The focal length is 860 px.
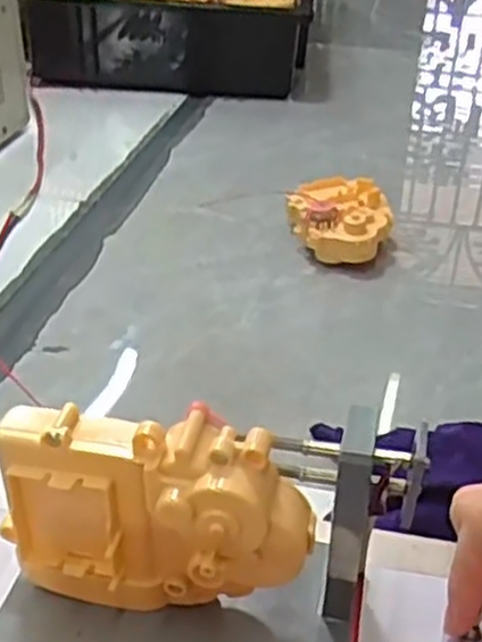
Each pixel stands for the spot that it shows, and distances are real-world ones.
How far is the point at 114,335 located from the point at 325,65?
585 mm

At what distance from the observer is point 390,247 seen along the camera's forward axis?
2.192 feet

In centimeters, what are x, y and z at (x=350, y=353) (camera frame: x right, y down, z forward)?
(7.3, 2.3, 57.0)

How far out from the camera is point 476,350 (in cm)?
56.3

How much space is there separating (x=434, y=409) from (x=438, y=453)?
4.41 inches

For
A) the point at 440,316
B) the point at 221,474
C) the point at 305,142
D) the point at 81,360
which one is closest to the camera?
the point at 221,474

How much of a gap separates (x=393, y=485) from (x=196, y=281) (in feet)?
1.269

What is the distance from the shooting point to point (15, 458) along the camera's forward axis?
0.862ft

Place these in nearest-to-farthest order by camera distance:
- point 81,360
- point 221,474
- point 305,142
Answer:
point 221,474
point 81,360
point 305,142

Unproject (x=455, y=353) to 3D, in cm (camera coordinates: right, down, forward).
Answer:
(14.1, 2.3, 56.3)

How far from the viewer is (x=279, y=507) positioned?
9.90 inches

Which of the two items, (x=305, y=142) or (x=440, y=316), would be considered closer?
(x=440, y=316)

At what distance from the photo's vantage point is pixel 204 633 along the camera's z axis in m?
0.280

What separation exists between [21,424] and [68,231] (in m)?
0.446

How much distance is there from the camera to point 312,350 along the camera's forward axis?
56.7 centimetres

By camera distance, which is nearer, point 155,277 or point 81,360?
point 81,360

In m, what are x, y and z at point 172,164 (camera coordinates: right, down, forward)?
(-0.062, -0.139, 0.818)

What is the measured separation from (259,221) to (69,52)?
0.381m

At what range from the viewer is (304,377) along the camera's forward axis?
54.4cm

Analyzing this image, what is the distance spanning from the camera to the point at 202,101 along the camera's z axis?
953 millimetres

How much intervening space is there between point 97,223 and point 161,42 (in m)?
0.300

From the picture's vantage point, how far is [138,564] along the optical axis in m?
0.278
